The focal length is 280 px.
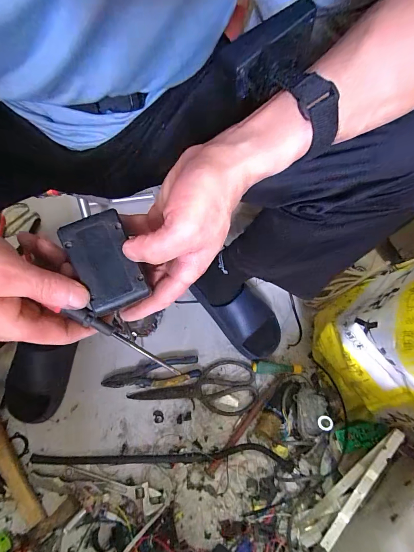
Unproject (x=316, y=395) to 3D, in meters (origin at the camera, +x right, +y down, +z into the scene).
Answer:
(0.212, 0.236, 0.531)

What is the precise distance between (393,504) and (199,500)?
1.025 feet

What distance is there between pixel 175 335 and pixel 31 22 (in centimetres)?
51.6

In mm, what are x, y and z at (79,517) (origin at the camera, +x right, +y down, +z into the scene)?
(-231, 434, 445)

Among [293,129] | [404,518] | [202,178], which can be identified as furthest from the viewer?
[404,518]

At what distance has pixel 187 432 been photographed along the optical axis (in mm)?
525

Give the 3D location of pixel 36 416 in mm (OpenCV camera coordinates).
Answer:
(-322, 265, 488)

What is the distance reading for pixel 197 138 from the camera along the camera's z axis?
1.220 ft

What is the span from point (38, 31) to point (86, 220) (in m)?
0.127

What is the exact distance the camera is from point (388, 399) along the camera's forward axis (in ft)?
1.338

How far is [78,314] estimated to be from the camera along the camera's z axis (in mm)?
227

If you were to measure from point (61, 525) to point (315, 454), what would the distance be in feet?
1.546

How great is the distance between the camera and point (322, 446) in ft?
1.599

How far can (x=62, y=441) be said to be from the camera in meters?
0.508

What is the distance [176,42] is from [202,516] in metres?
0.660

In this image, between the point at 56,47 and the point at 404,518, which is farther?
the point at 404,518

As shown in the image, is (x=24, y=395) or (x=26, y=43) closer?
(x=26, y=43)

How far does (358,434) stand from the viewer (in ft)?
1.578

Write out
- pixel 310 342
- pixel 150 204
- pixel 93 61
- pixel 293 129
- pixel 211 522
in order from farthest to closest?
1. pixel 150 204
2. pixel 310 342
3. pixel 211 522
4. pixel 93 61
5. pixel 293 129

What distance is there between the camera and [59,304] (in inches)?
8.24

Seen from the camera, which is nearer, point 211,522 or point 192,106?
point 192,106

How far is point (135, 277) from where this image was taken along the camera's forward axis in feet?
0.756

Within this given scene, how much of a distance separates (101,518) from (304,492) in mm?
370
